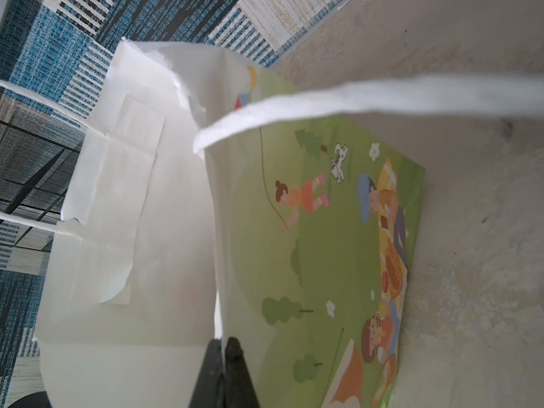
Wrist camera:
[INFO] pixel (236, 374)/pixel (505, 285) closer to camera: Pixel (236, 374).
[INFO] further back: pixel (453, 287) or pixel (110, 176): Pixel (453, 287).
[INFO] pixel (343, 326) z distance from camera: 17.4 centimeters.
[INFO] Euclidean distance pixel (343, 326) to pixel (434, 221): 16.9 centimeters.
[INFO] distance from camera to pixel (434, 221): 29.3 centimeters.
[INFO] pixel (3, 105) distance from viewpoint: 47.4 centimeters.
